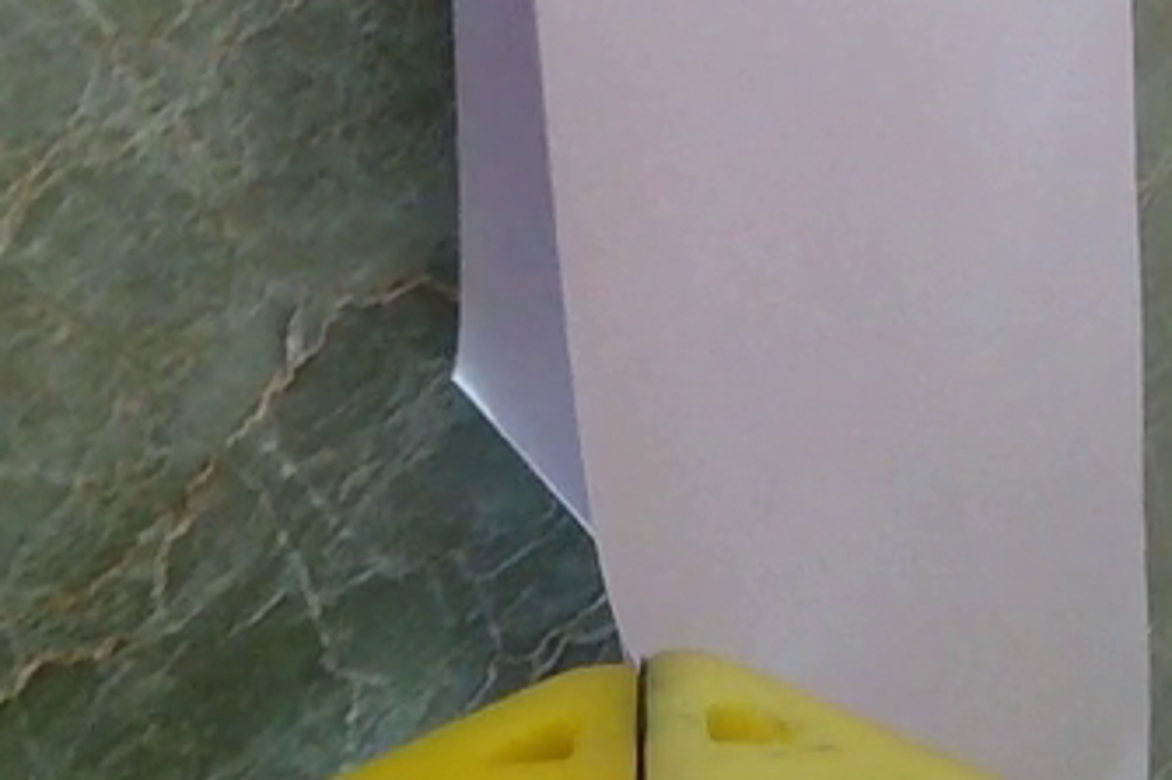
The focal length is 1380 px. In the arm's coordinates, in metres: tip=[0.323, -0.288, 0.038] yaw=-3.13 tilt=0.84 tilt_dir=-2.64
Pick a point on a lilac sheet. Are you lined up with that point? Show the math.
Lilac sheet: at (809, 5)
Spot straight below the gripper: (461, 628)
Gap right in the picture ≈ 0.040 m
Gap up in the picture ≈ 0.051 m
Picture right, in the arm's axes = (cos(yaw), sin(yaw)) = (cos(-3.13), sin(-3.13)) = (-1.000, -0.012)
Picture up, in the arm's axes = (-sin(yaw), cos(yaw)) = (0.012, -1.000)
Move = gap right · picture right + gap up · picture up = 0.040 · (-1.000, -0.012) + 0.051 · (0.012, -1.000) = (-0.039, -0.051) m
Goal = tip + move = (0.323, -0.288) + (-0.039, -0.051) = (0.284, -0.339) m
Length of the move = √((-0.039)² + (-0.051)²) = 0.064 m
Lined up (within 0.02 m)? 0.064 ≥ 0.02, so no
